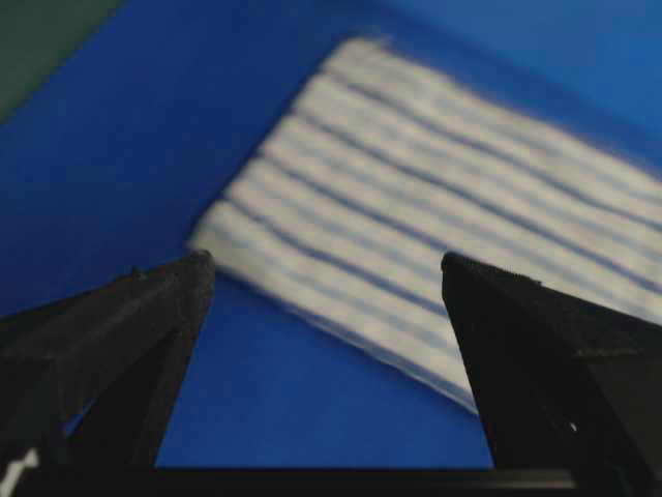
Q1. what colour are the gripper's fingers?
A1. they're black.

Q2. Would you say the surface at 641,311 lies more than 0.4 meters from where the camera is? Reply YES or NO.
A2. NO.

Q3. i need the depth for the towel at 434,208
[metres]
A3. Around 0.271 meters.

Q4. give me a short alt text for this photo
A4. a blurry view past two dark gripper fingers of a striped cloth on a flat surface.

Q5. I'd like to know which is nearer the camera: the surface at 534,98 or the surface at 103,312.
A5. The surface at 103,312.

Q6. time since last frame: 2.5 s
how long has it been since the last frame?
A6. it's been 2.5 s since the last frame.

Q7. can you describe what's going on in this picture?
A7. a pale striped cloth lies flat on a blue surface, seen from a camera just behind a gripper. the gripper's two dark fingers come in from the lower left and lower right, and there's a bit of dark green in the top left corner. the image is fairly blurry.

